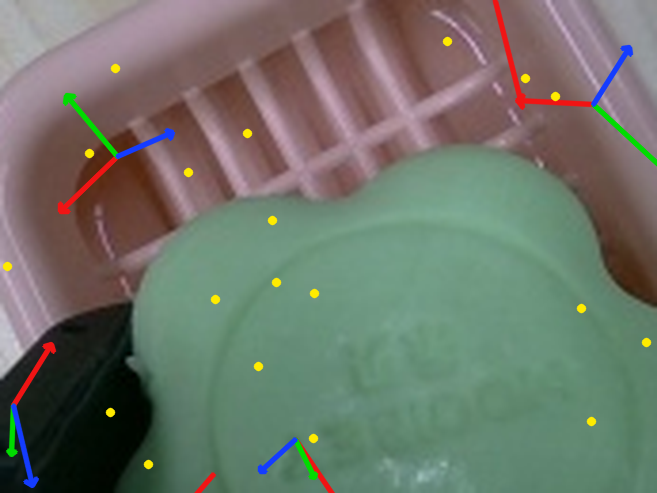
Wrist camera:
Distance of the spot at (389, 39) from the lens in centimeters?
11.1 cm.

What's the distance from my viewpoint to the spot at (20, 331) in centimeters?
10.0 cm.

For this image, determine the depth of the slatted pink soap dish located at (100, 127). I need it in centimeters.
10.5 cm.

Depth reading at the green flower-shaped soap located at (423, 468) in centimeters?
6.6 cm.

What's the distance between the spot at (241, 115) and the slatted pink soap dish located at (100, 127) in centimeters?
1.9 cm.

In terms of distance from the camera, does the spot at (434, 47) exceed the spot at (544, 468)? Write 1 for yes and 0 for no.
1

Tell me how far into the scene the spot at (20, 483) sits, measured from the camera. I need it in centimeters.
6.3 cm.

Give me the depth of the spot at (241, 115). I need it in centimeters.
11.3 cm.

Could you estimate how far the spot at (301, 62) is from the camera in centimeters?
11.0 cm.

